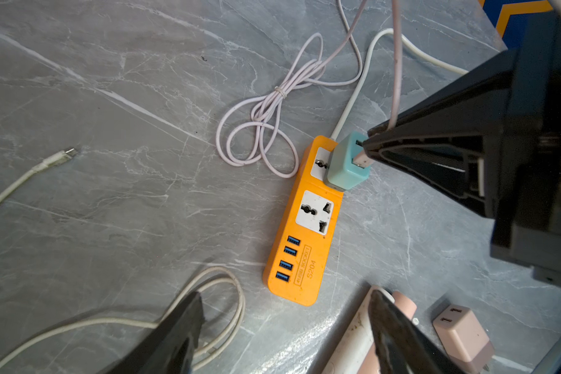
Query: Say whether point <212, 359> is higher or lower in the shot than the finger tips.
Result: lower
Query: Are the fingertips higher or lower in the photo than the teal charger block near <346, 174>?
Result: lower
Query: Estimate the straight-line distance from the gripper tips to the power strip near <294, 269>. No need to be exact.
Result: 0.10 m
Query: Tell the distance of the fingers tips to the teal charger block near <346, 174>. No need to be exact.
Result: 0.12 m
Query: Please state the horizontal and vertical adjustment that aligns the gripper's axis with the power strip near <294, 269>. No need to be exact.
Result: right by 0.01 m, down by 0.06 m
